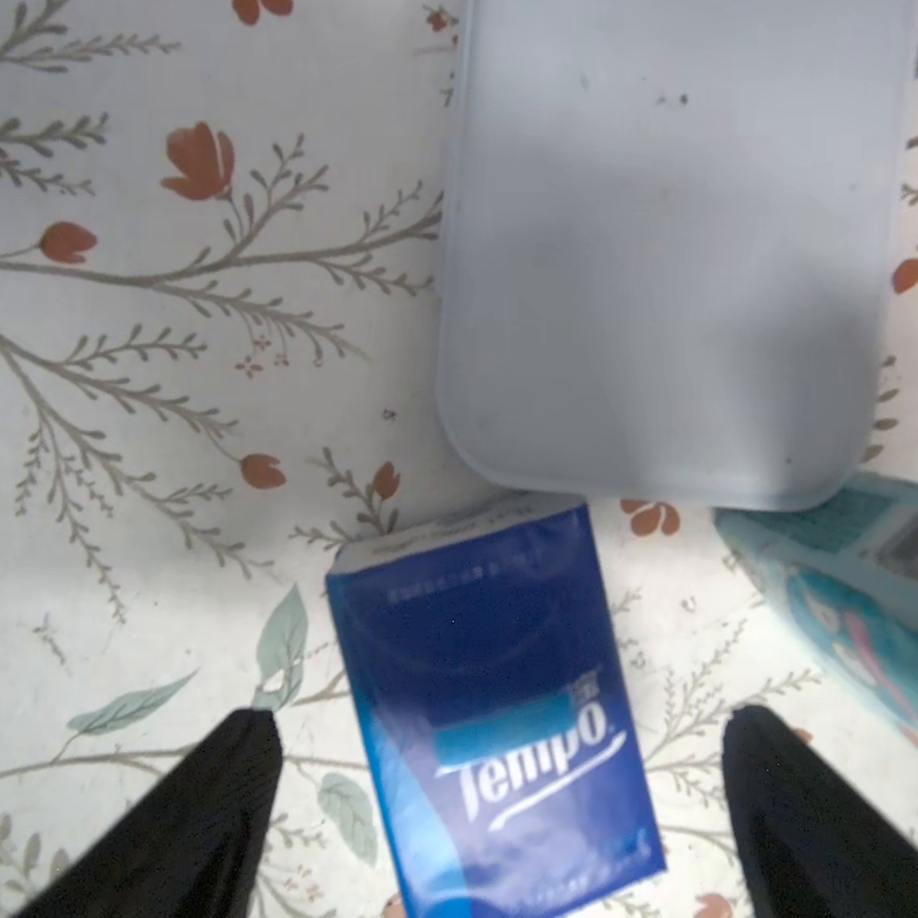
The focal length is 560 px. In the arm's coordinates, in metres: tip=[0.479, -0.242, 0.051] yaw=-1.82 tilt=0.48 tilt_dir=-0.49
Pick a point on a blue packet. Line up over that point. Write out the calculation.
Blue packet: at (468, 601)
Spot straight below the gripper: (484, 706)
Offset right in the picture ≈ -0.003 m
Offset up in the picture ≈ 0.019 m
Picture right, in the arm's axes = (cos(yaw), sin(yaw)) = (cos(-1.82), sin(-1.82)) = (-0.247, -0.969)
Picture up, in the arm's axes = (-sin(yaw), cos(yaw)) = (0.969, -0.247)
Move = offset right × picture right + offset up × picture up = -0.003 × (-0.247, -0.969) + 0.019 × (0.969, -0.247) = (0.019, -0.002) m
Target = tip + move = (0.479, -0.242) + (0.019, -0.002) = (0.498, -0.244) m
Distance to move = √(0.019² + (-0.002)²) = 0.019 m
Lined up to begin with (within 0.02 m)? 0.019 < 0.02, so yes
